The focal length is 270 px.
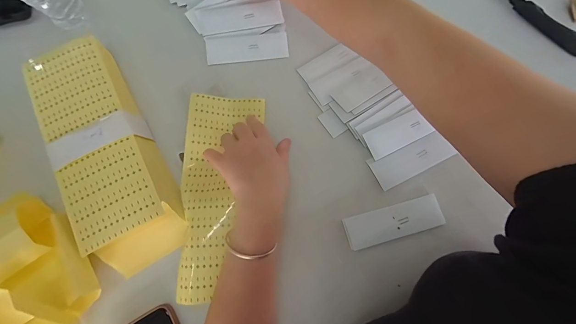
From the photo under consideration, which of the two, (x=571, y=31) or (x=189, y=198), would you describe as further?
(x=571, y=31)

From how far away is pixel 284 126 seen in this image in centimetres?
43.1

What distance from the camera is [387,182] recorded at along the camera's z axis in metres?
0.407

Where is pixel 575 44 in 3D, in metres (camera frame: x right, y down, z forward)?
(0.475, -0.193, 0.453)

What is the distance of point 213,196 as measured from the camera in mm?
374

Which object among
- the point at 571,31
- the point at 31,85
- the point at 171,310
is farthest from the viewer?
the point at 571,31

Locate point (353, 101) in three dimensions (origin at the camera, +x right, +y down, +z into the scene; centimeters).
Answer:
(10.1, -9.4, 42.3)

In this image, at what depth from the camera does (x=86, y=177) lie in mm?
363

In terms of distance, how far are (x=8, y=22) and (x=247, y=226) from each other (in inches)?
21.73

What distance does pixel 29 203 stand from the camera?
365 mm

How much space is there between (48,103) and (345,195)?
0.451 meters

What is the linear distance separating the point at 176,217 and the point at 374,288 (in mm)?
285

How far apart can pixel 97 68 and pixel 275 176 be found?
31.7cm

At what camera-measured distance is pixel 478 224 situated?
37.8 centimetres

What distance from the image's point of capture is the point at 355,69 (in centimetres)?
42.8

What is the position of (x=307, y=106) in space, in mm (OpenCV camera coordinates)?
(31, -90, 442)

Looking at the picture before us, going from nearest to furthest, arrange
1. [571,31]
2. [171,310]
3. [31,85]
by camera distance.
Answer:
1. [171,310]
2. [31,85]
3. [571,31]

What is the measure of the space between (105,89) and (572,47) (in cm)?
74.7

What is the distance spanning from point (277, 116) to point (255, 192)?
151mm

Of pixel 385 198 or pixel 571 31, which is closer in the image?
pixel 385 198

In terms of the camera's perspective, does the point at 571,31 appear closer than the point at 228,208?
No

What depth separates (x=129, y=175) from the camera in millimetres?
366

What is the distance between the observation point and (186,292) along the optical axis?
35.1 cm
